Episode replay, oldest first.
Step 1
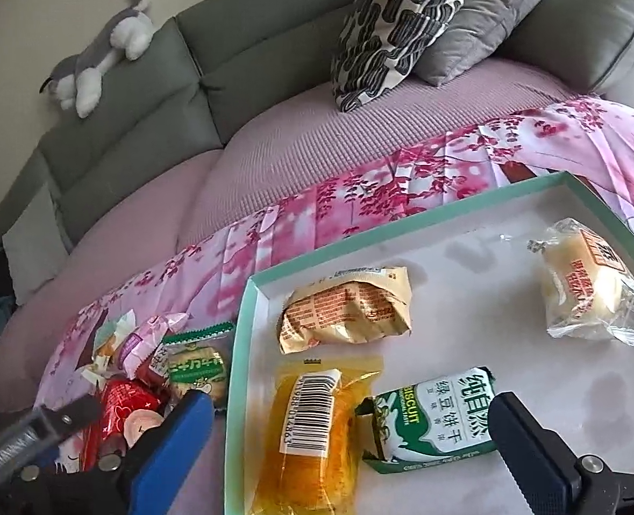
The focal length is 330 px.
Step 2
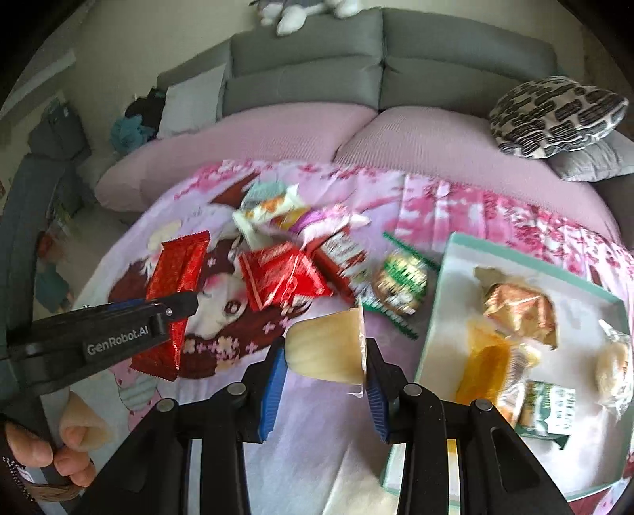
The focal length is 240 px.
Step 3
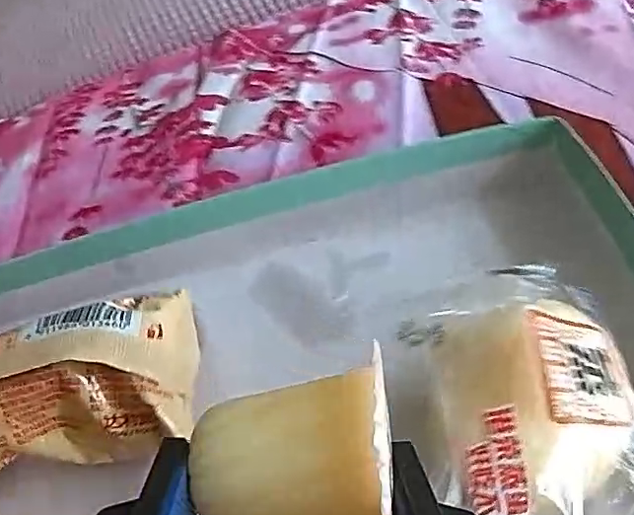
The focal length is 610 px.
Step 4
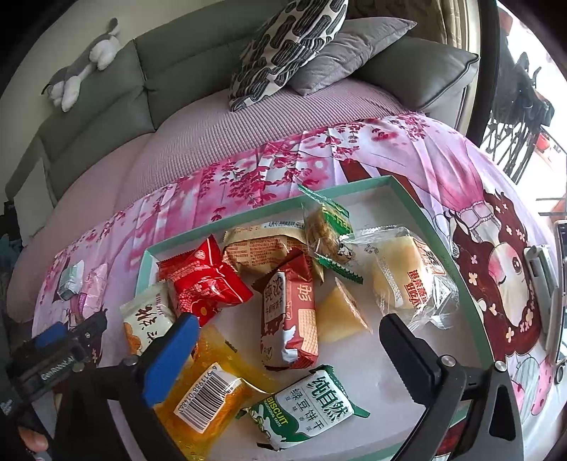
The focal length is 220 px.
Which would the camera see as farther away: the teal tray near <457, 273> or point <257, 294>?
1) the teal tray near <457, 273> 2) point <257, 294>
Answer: 2
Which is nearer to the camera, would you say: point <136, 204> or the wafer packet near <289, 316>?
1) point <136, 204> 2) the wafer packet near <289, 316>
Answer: 2
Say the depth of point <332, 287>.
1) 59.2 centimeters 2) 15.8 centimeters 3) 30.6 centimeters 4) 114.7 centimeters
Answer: 2
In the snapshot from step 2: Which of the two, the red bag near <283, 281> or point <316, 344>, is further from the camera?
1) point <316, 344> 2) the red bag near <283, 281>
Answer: 2
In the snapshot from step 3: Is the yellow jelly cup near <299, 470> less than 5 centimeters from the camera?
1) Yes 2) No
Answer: 2
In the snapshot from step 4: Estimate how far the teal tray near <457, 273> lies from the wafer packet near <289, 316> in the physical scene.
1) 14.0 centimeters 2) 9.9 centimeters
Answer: 1
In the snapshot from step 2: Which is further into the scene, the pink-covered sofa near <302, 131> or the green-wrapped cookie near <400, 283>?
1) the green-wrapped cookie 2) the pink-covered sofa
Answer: 2
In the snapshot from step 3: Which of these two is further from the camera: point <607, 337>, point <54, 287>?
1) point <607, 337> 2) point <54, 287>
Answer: 2
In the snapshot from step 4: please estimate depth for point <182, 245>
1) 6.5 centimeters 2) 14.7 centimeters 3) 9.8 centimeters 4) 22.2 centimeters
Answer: 4
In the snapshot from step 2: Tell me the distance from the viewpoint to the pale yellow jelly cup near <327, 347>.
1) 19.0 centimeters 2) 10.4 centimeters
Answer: 2
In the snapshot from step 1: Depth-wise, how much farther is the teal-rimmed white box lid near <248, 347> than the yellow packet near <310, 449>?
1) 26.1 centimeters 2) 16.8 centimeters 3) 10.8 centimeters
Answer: 3
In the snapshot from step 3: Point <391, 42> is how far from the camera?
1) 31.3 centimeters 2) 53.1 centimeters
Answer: 1
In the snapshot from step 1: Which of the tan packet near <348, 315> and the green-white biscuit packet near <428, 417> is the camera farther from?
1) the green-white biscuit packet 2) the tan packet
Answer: 2
